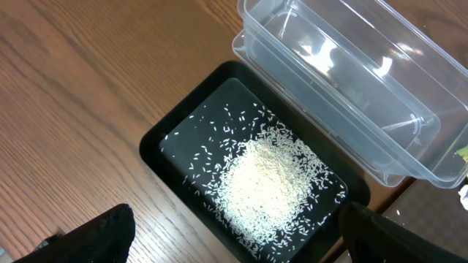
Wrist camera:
[request] How far do I shift left or right to line up with the black tray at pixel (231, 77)? In centimeters, please.
[reply] left: 0.7
[request] Estimate how much forward motion is left before the fingertips draw even with the black tray. In centimeters, please.
[reply] 29.0
